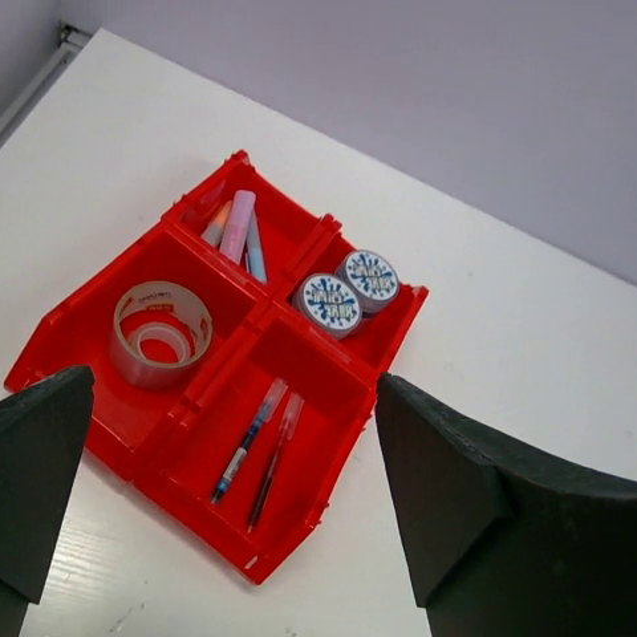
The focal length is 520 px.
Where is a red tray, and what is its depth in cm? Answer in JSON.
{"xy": [74, 324], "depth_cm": 39.8}
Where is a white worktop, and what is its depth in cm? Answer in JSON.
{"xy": [518, 333], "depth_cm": 67.1}
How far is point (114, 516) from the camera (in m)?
0.392
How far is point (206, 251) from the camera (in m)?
0.449
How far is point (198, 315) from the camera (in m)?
0.467
